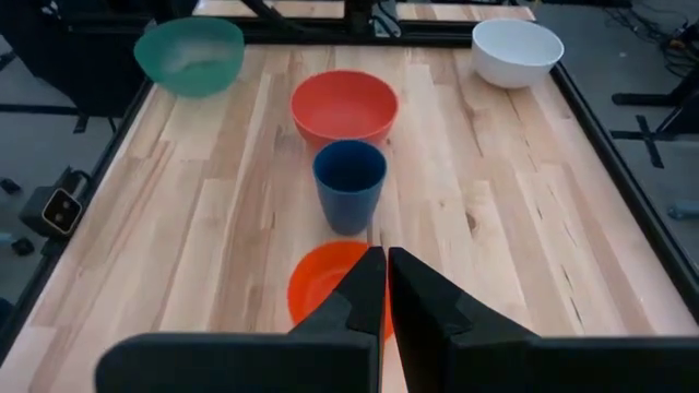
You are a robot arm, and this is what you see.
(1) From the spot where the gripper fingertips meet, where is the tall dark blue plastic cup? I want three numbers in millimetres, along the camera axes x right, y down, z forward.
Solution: -10, -62, 303
